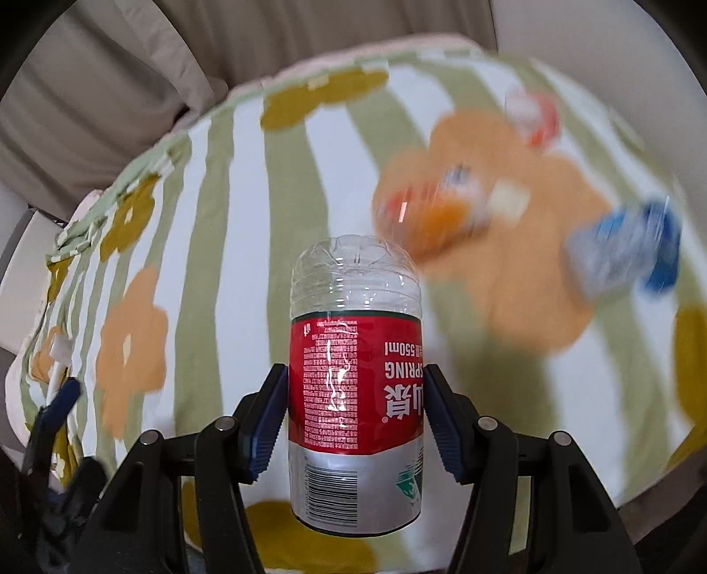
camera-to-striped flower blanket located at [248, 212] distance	0.320m.
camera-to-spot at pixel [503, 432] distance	0.069m.
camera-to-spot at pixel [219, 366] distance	0.238m.
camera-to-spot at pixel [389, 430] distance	0.089m.
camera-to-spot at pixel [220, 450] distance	0.065m.
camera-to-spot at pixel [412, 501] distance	0.084m.
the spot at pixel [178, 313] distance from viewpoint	0.286m.
